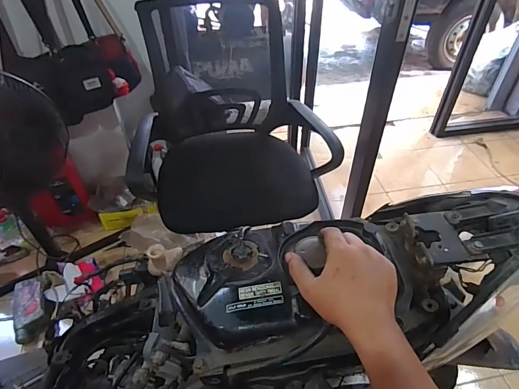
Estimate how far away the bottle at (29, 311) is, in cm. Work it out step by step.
Opposite edges: (24, 280), (31, 343)
True span ≈ 21.5 cm
Apparent span = √((31 - 24)² + (343 - 280)²) = 63 px
Focal length ≈ 360 px
Depth = focal length × true span / apparent span = 360 × 21.5 / 63 = 122.9 cm
